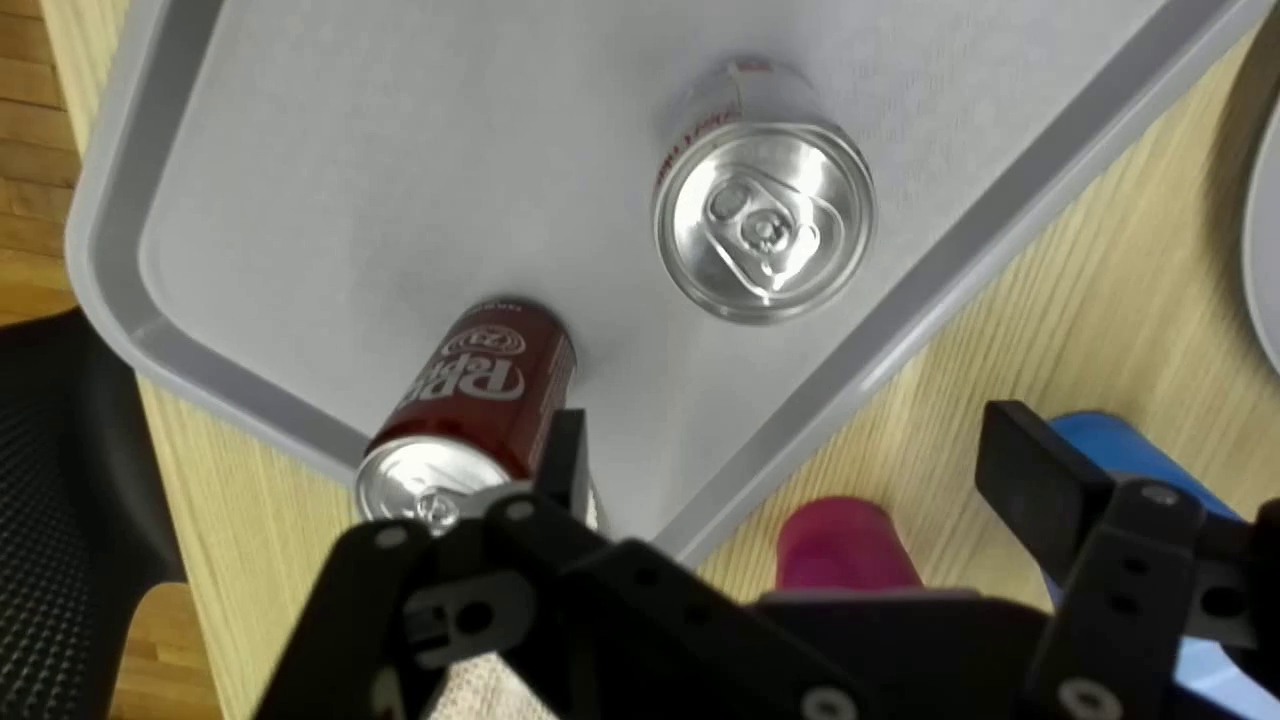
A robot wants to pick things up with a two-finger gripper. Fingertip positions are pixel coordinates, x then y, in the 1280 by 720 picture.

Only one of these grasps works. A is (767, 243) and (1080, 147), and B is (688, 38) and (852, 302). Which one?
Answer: B

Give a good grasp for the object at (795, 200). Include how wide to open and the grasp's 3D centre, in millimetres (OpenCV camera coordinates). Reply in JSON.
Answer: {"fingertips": [[625, 227], [896, 157]], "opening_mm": 77, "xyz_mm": [30, -44, 204]}

